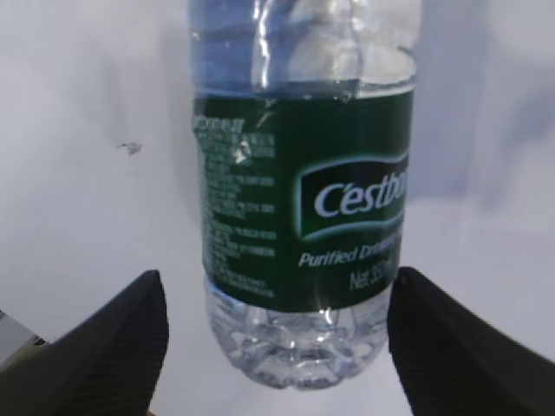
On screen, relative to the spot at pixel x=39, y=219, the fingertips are lower.
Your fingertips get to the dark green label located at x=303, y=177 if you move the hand 7 mm to the right, 36 mm up and 9 mm back.
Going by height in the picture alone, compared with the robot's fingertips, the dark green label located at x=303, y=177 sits higher.
